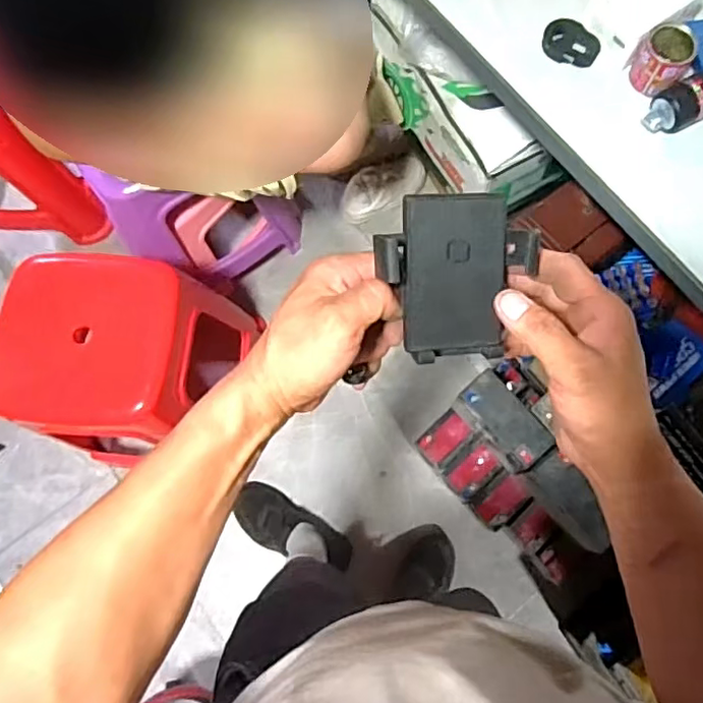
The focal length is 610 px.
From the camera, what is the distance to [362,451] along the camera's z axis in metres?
1.438

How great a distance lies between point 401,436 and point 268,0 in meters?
0.945

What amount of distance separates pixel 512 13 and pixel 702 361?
58.7 cm

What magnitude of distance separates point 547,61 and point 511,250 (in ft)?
1.789

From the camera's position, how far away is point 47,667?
0.328m

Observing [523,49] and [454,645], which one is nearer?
[454,645]

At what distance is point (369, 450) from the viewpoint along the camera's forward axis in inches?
56.57

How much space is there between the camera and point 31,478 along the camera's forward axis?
1512 millimetres

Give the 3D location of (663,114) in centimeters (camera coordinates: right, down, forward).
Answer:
(40.1, -30.4, 72.3)

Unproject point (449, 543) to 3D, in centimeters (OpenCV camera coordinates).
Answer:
(22.2, 41.9, 136.3)

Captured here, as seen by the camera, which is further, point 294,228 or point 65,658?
point 294,228

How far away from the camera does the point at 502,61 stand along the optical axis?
0.795 meters

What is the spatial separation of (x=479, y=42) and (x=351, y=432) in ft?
2.970

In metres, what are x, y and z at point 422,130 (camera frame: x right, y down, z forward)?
(0.156, -0.474, 1.265)

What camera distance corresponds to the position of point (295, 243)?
153.8cm

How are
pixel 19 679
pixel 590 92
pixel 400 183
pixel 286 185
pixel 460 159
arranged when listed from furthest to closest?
pixel 400 183, pixel 460 159, pixel 286 185, pixel 590 92, pixel 19 679

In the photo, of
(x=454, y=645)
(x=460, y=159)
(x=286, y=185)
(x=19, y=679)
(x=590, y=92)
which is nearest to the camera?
(x=19, y=679)

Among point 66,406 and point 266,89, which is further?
point 266,89

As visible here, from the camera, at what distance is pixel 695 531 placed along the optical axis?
34.1 cm

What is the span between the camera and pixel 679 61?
0.726 metres

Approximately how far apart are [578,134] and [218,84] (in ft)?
2.300

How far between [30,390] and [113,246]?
0.732 metres

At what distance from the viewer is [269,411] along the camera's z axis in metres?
0.390
